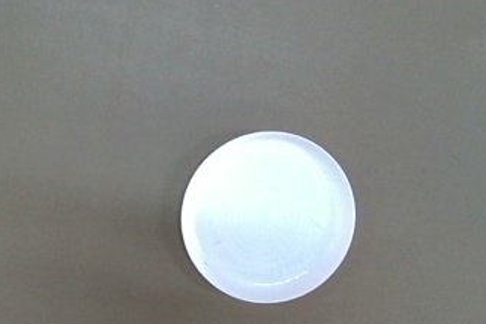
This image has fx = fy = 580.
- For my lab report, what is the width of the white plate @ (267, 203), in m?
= 0.182
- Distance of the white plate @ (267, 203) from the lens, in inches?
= 24.5
